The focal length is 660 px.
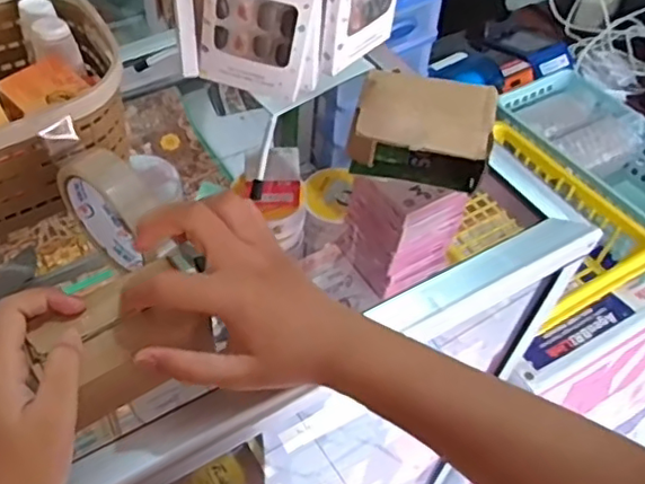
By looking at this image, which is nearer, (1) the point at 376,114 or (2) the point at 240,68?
(2) the point at 240,68

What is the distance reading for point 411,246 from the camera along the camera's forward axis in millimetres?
624

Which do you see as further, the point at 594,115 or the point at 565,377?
the point at 594,115

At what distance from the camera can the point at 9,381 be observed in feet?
1.101

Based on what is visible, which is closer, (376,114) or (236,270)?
(236,270)

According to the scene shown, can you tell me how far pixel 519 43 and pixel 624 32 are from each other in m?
0.200

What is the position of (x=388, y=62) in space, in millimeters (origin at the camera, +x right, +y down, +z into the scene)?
(59, -167, 630)

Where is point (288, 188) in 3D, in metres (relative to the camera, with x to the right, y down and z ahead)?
(-0.037, -0.054, 0.677)

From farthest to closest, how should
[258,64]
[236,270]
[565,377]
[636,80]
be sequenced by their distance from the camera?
[636,80]
[565,377]
[258,64]
[236,270]

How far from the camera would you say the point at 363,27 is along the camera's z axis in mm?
475

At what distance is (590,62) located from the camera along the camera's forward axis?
1.045 meters

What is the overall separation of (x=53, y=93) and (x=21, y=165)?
0.201 ft

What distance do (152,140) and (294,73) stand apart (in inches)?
64.08

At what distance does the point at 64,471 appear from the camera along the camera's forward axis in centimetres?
32.8

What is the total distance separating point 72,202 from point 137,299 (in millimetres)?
128

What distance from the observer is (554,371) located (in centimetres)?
71.8

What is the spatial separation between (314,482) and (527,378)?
70.4 centimetres

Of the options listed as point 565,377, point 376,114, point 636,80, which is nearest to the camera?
point 376,114

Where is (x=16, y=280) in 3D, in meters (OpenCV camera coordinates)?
(-0.327, 0.041, 0.676)

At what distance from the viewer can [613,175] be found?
900mm

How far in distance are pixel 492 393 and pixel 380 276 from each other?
0.277 m

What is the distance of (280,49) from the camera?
1.407 feet

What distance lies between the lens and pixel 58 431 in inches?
12.96
